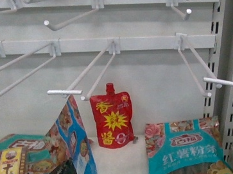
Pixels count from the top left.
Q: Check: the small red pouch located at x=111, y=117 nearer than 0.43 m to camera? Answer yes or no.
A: No.
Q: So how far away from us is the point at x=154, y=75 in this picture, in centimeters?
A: About 64.4 cm.
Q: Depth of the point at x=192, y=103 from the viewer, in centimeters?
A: It's roughly 67.5 cm from the lens.
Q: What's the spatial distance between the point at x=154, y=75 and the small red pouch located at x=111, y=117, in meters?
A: They're about 0.150 m apart.
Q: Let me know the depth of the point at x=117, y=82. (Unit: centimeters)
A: It's about 65.9 cm away.
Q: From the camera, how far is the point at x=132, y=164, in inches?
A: The depth is 24.0 in.
